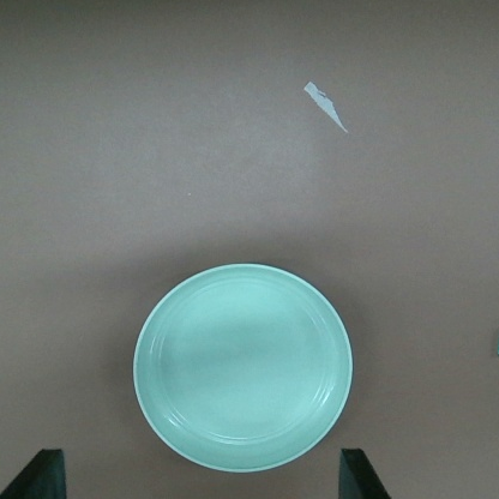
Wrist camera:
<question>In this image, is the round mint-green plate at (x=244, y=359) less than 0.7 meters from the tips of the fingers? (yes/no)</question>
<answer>yes</answer>
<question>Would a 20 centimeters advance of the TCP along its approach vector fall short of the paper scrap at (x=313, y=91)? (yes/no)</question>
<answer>yes</answer>
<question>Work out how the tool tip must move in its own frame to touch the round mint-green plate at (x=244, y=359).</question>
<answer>right 0.020 meters, down 0.034 meters, forward 0.275 meters</answer>
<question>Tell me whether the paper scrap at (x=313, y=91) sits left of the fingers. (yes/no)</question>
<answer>no</answer>
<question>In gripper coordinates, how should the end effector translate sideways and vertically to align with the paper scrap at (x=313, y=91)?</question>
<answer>right 0.080 meters, up 0.208 meters</answer>
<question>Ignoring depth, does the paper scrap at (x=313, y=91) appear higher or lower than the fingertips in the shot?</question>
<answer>higher</answer>
